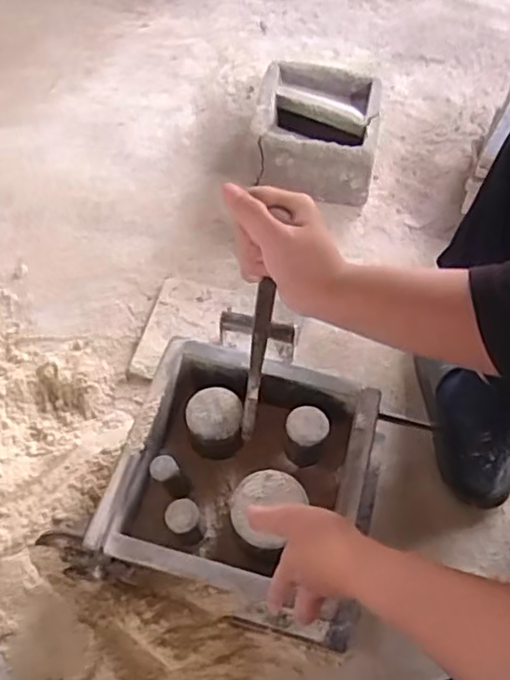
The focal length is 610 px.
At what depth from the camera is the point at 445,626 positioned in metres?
0.33

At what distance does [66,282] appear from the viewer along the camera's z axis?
2.874 feet

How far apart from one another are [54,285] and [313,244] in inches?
21.36

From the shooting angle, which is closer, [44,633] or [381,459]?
[44,633]

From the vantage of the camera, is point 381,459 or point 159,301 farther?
point 159,301

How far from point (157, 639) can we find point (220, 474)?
6.74 inches

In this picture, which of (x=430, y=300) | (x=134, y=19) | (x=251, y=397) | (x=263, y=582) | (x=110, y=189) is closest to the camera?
(x=430, y=300)

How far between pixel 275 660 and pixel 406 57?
3.706ft

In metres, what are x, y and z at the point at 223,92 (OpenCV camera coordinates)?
(-0.056, -0.448, 1.117)

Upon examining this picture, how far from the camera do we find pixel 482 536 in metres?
0.68

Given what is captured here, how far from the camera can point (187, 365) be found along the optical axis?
670 millimetres

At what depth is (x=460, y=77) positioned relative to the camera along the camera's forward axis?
119.3 cm

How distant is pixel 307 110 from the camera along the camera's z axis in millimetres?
1002

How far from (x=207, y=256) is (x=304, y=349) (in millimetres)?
219

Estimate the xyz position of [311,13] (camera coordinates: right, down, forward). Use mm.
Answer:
(123, -696, 1310)

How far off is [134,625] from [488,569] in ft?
1.27

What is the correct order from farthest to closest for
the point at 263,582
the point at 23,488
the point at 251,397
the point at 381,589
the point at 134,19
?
the point at 134,19 > the point at 23,488 > the point at 251,397 > the point at 263,582 > the point at 381,589

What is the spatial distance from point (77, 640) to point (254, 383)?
298 mm

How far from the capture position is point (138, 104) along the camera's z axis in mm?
1093

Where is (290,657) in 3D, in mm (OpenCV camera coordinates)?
(36, 325, 611)

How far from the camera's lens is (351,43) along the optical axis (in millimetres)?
1259

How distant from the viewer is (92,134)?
1.04 meters
